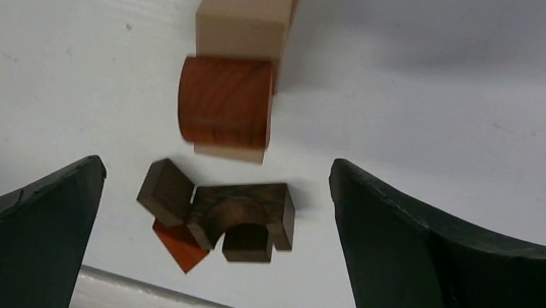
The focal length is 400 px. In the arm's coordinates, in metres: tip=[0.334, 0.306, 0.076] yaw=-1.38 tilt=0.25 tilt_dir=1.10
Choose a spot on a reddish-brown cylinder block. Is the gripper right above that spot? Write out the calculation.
Reddish-brown cylinder block: pixel (224, 93)
Spot straight below the gripper: (222, 142)
Offset right in the image ≈ 0.004 m
Offset up in the image ≈ 0.034 m
Image right, in the arm's axes = (cos(yaw), sin(yaw)) = (cos(-1.38), sin(-1.38)) = (0.190, -0.982)
Image up, in the arm's axes = (-sin(yaw), cos(yaw)) = (0.982, 0.190)
Move = offset right * image right + offset up * image up = 0.004 * (0.190, -0.982) + 0.034 * (0.982, 0.190) = (0.034, 0.003) m
Goal = tip + move = (0.334, 0.306) + (0.034, 0.003) = (0.368, 0.309) m
Distance to move = sqrt(0.034^2 + 0.003^2) = 0.034 m
Lined up (within 0.02 m)? 0.034 >= 0.02, so no
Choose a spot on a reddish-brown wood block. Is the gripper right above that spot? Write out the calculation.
Reddish-brown wood block: pixel (179, 241)
Spot straight below the gripper: (222, 142)
Offset right in the image ≈ -0.036 m
Offset up in the image ≈ -0.116 m
Image right, in the arm's axes = (cos(yaw), sin(yaw)) = (cos(-1.38), sin(-1.38)) = (0.190, -0.982)
Image up, in the arm's axes = (-sin(yaw), cos(yaw)) = (0.982, 0.190)
Move = offset right * image right + offset up * image up = -0.036 * (0.190, -0.982) + (-0.116) * (0.982, 0.190) = (-0.121, 0.013) m
Goal = tip + move = (0.334, 0.306) + (-0.121, 0.013) = (0.213, 0.319) m
Distance to move = sqrt((-0.121)^2 + 0.013^2) = 0.122 m
Lined up (within 0.02 m)? 0.122 >= 0.02, so no
